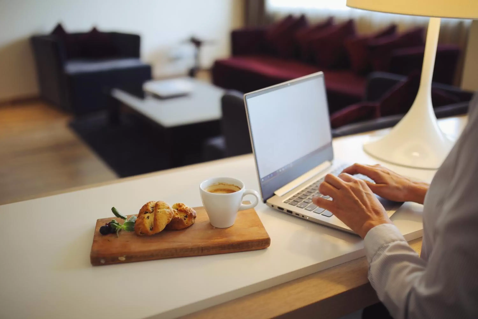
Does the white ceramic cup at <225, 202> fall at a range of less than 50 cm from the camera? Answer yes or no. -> no
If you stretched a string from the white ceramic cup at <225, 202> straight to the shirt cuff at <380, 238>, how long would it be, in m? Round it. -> Looks like 0.29 m.
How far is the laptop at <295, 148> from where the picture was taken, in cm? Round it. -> It's roughly 142 cm from the lens.
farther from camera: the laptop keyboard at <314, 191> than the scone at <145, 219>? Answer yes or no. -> yes
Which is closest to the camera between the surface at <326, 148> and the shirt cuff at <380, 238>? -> The shirt cuff at <380, 238>.
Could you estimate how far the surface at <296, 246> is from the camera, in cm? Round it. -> I'd estimate 122 cm.
